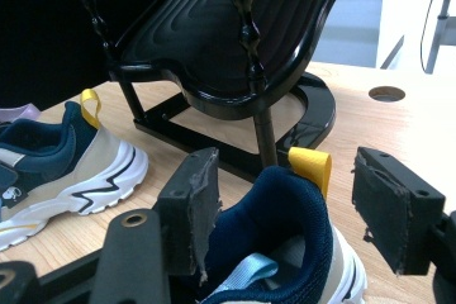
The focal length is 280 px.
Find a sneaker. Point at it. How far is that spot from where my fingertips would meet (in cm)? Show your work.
Where the fingertips would meet: at (284, 167), depth ~ 11.2 cm
Sneaker: at (69, 167), depth ~ 25.7 cm
Ahead = object depth - fingertip depth = 25.7 - 11.2 = 14.5 cm
Right of the fingertips ~ -19.1 cm
Down from the fingertips ~ 0.9 cm
Distance = sqrt(ahead**2 + right**2 + down**2) = sqrt(14.5**2 + (-19.1)**2 + 0.9**2) = 24.0 cm
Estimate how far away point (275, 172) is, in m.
0.148
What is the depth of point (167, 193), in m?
0.073
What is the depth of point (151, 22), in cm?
37.5
